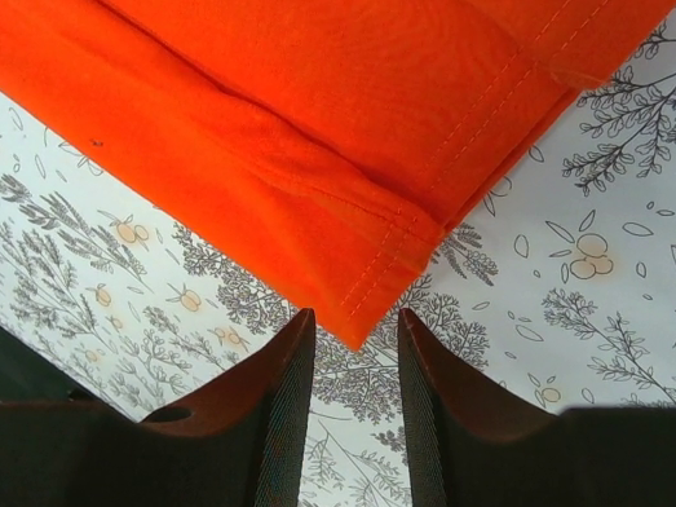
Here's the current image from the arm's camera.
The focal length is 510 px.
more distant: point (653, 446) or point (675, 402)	point (675, 402)
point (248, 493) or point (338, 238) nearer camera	point (248, 493)
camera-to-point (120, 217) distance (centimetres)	25.9
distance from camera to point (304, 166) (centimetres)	18.5
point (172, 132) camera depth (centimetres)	20.9
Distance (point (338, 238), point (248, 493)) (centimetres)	13.9
